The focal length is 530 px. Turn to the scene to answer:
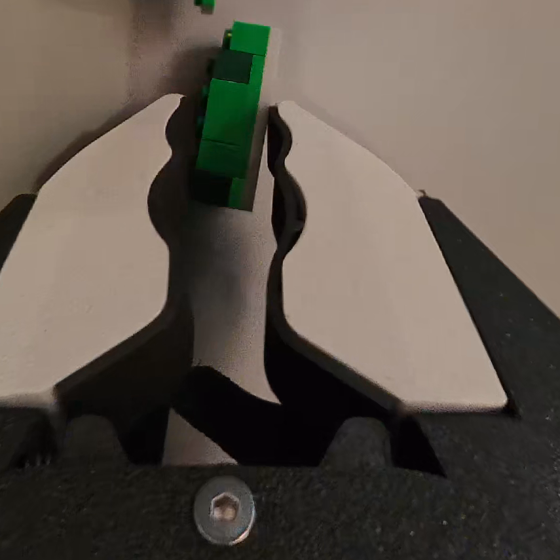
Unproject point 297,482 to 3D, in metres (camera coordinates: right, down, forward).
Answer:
(0.001, 0.018, 0.058)

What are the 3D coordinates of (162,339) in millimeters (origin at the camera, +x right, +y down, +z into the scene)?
(-16, 7, 73)

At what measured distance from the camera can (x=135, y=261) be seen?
81mm

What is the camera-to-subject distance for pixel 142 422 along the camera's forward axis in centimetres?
15.5

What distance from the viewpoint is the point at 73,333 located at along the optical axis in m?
0.072

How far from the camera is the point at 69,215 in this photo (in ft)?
0.283

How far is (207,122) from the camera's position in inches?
4.96

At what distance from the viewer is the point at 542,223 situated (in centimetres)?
20.3

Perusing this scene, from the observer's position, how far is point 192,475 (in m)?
0.058

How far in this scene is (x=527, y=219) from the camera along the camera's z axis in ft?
0.655

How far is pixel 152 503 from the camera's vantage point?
0.056 meters

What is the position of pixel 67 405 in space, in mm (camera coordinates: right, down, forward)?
(-26, 14, 66)
